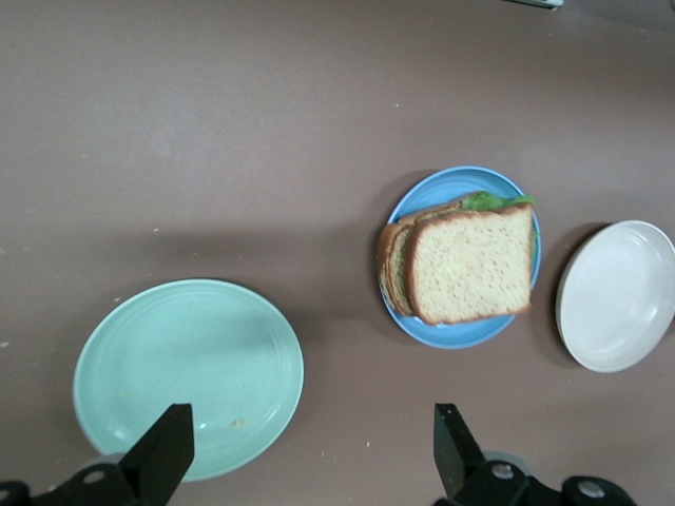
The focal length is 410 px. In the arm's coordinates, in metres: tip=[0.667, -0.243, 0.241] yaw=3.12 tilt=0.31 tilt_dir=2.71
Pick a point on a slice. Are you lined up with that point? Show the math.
Slice: at (469, 257)
Where the gripper would land: (257, 270)
Gap right in the picture ≈ 0.198 m
Gap up in the picture ≈ 0.008 m
Picture right, in the arm's axes = (cos(yaw), sin(yaw)) = (cos(3.12), sin(3.12)) = (-1.000, 0.022)
Picture up, in the arm's axes = (-sin(yaw), cos(yaw)) = (-0.022, -1.000)
Move = gap right × picture right + gap up × picture up = 0.198 × (-1.000, 0.022) + 0.008 × (-0.022, -1.000) = (-0.198, -0.004) m
New position = tip + move = (0.667, -0.243) + (-0.198, -0.004) = (0.469, -0.247) m
Length of the move = √((-0.198)² + (-0.004)²) = 0.198 m
Lined up (within 0.02 m)? 0.198 ≥ 0.02, so no
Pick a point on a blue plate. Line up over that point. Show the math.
Blue plate: at (446, 185)
Where the gripper would land: (257, 270)
Gap right in the picture ≈ 0.201 m
Gap up in the picture ≈ 0.076 m
Picture right, in the arm's axes = (cos(yaw), sin(yaw)) = (cos(3.12), sin(3.12)) = (-1.000, 0.022)
Picture up, in the arm's axes = (-sin(yaw), cos(yaw)) = (-0.022, -1.000)
Move = gap right × picture right + gap up × picture up = 0.201 × (-1.000, 0.022) + 0.076 × (-0.022, -1.000) = (-0.203, -0.072) m
New position = tip + move = (0.667, -0.243) + (-0.203, -0.072) = (0.464, -0.315) m
Length of the move = √((-0.203)² + (-0.072)²) = 0.215 m
Lined up to begin with (within 0.02 m)? 0.215 ≥ 0.02, so no
